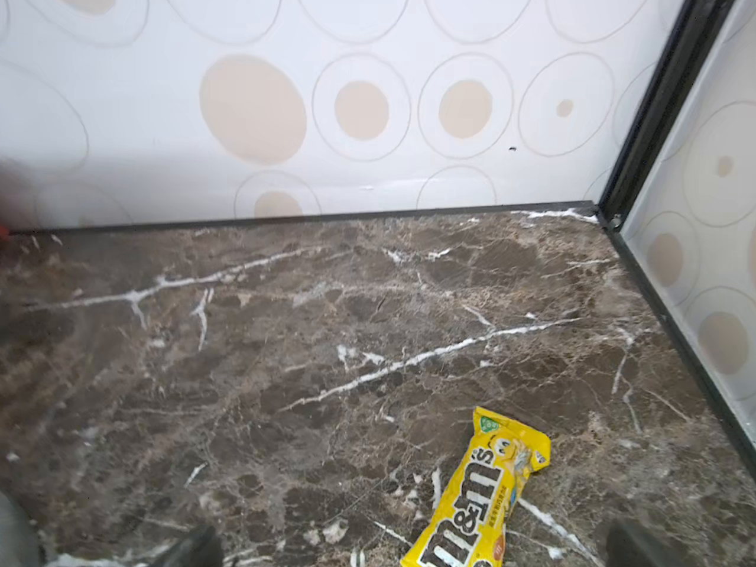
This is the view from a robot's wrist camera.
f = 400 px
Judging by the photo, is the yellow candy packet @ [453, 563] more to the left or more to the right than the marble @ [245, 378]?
Right.

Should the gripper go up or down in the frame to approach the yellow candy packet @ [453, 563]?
Down.

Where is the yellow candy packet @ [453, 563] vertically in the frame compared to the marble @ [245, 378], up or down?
Down.

